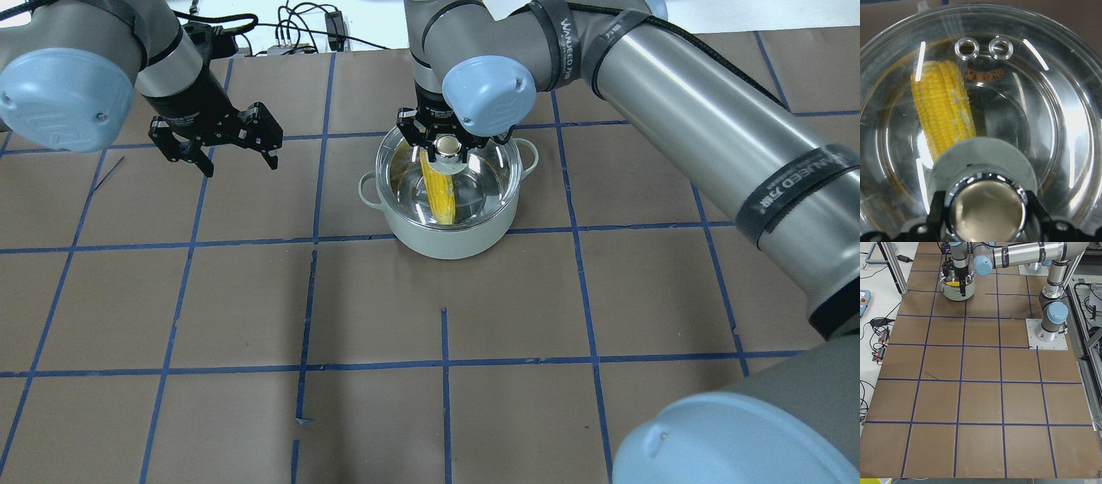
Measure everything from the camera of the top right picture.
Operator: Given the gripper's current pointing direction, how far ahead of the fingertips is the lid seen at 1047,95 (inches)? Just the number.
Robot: 3.3
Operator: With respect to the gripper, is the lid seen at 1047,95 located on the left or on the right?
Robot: right
